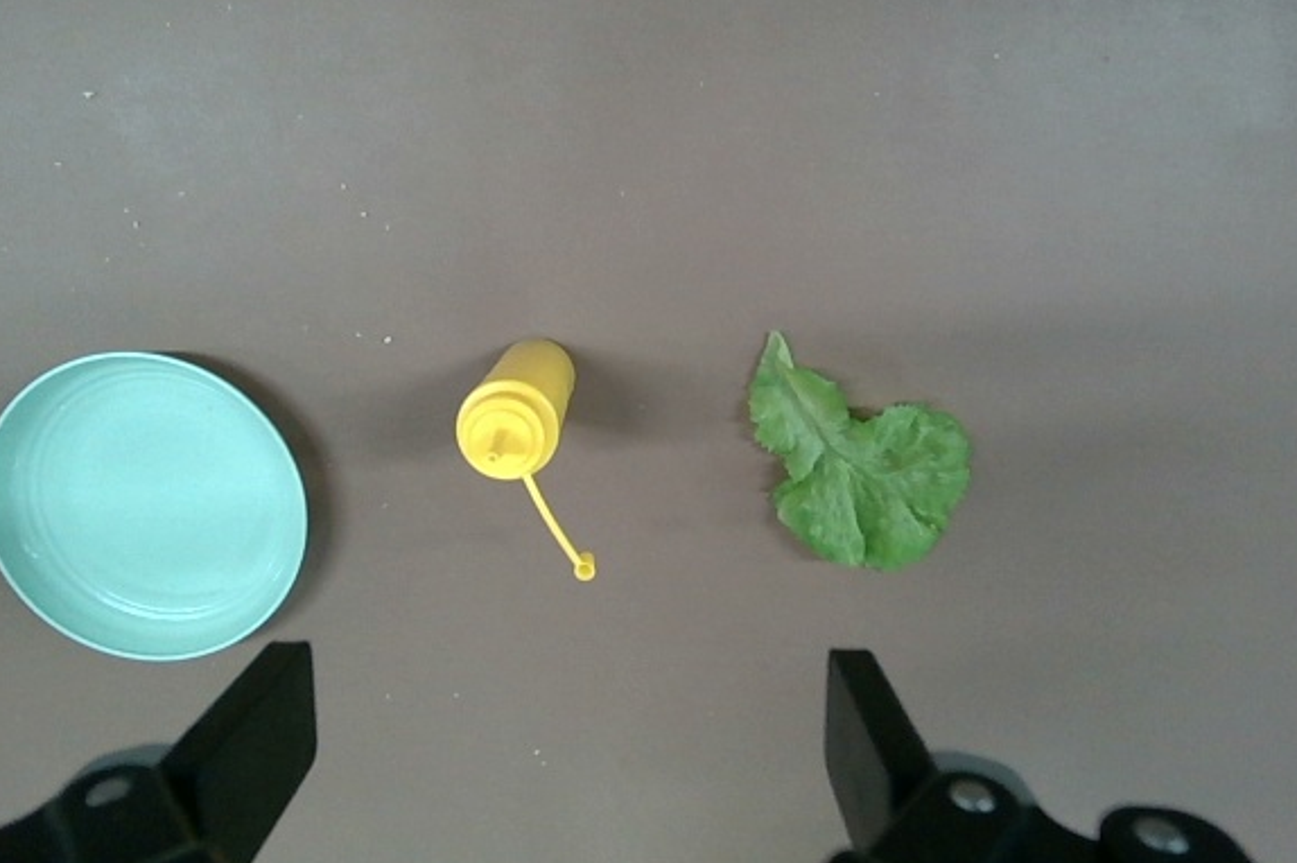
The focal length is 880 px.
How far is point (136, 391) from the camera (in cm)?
53.3
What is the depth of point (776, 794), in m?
0.597
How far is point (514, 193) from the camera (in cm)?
52.0
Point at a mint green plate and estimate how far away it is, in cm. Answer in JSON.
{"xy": [145, 507], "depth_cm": 55.0}
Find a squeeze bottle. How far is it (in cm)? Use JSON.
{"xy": [518, 414], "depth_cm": 39.5}
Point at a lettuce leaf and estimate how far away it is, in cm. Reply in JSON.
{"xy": [857, 473], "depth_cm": 54.6}
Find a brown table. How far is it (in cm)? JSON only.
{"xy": [631, 75], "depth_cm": 50.9}
